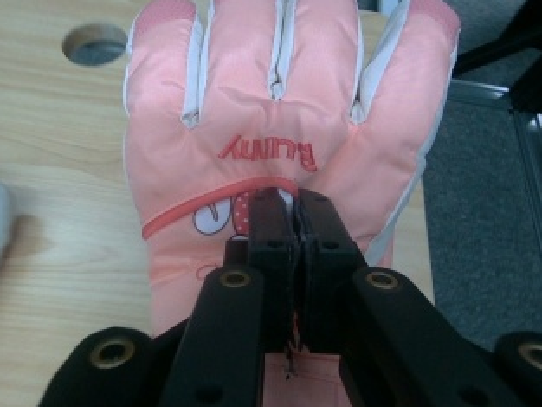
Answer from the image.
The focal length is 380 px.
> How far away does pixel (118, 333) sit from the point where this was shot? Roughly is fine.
~6 cm
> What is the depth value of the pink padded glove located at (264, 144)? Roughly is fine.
~11 cm
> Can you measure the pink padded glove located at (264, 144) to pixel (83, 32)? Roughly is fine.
~27 cm
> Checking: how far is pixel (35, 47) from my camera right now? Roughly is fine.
~28 cm
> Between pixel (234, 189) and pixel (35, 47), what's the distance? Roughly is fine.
~27 cm
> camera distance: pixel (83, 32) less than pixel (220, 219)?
No
